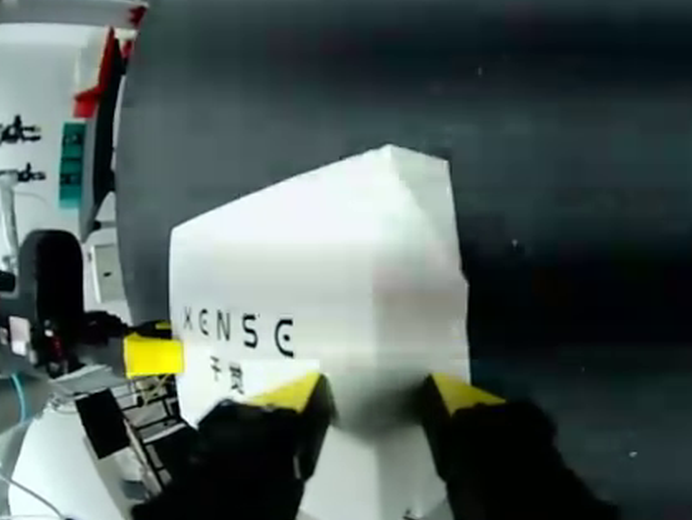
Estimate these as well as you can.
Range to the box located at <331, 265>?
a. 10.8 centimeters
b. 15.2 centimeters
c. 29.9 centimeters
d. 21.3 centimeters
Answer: a
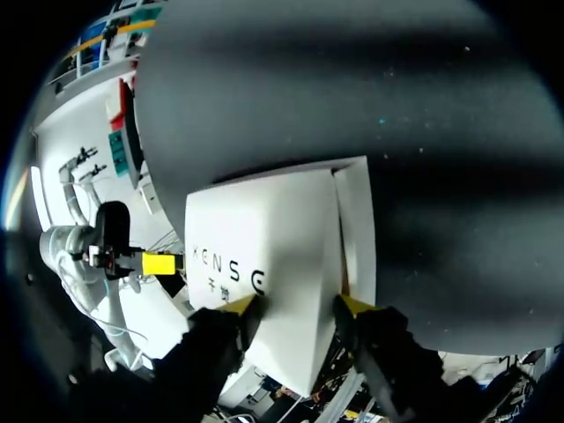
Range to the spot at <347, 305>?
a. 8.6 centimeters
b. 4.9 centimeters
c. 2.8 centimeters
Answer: a
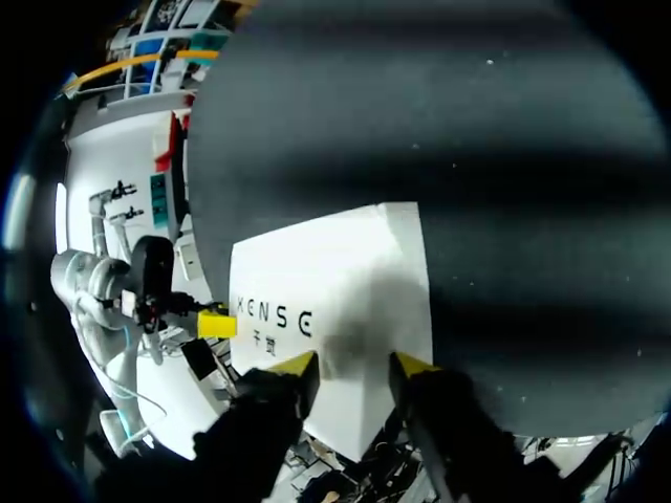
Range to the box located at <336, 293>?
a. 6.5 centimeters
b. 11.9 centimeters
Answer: b
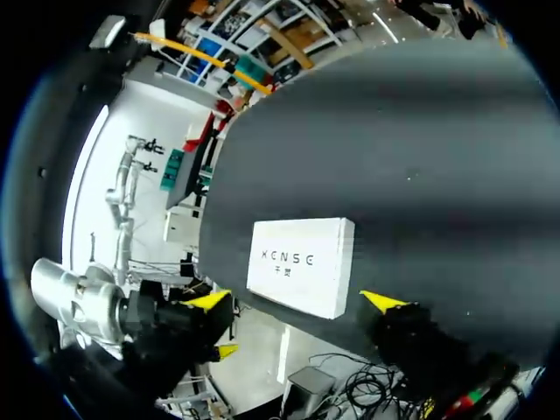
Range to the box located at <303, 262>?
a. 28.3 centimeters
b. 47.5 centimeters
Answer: a
